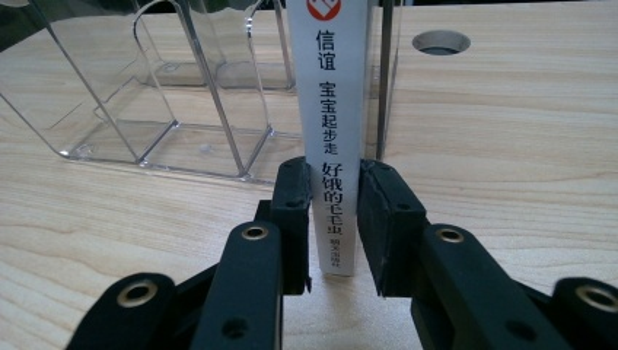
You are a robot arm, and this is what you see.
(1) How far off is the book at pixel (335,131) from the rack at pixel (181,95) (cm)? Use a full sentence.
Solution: The segment joining the rack at pixel (181,95) and the book at pixel (335,131) has a length of 24.0 centimetres.
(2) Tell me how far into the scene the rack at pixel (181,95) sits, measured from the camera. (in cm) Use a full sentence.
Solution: In this image, the depth of the rack at pixel (181,95) is roughly 28.4 centimetres.
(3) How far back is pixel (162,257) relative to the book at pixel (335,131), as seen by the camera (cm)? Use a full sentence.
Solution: The difference in camera distance, pixel (162,257) minus the book at pixel (335,131), is 8.6 centimetres.
